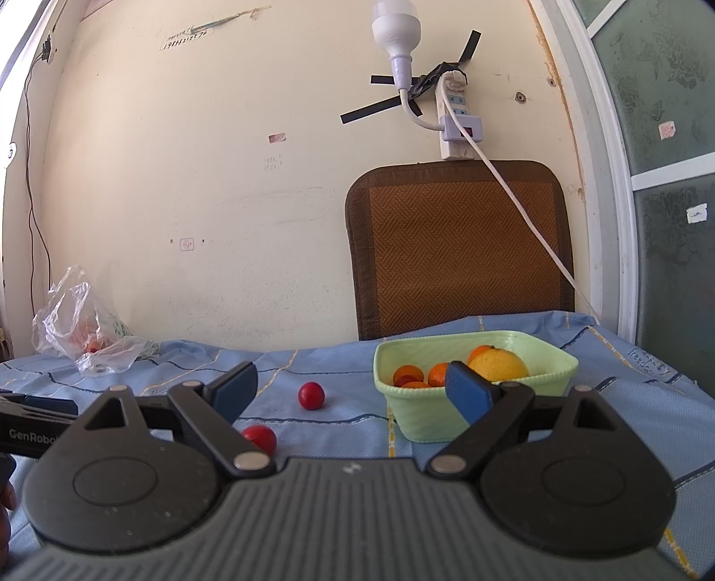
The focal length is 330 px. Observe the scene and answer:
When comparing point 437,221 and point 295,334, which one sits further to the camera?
point 295,334

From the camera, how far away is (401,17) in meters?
0.38

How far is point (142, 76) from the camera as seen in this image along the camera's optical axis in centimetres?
56.7

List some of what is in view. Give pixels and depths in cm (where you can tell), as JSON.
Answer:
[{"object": "wall power strip", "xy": [459, 119], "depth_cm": 44.4}, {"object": "clear plastic bag", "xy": [84, 330]}, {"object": "pale green basket", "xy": [419, 418], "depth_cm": 23.0}]

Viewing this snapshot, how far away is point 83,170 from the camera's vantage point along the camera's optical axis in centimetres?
60.6

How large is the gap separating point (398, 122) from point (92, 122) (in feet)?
2.52

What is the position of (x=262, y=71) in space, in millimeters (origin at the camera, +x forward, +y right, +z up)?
(539, -169, 423)

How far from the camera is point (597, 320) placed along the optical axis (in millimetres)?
445

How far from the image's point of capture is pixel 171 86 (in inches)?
22.11

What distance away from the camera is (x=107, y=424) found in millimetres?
67

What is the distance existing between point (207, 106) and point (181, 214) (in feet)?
0.75

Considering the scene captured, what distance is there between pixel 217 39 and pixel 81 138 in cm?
45.0

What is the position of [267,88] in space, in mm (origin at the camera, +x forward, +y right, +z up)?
(542, -156, 380)

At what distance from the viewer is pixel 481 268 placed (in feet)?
1.67

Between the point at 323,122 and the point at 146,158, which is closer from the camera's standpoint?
the point at 323,122

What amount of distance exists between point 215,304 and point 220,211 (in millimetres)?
173

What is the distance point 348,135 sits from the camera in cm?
53.5
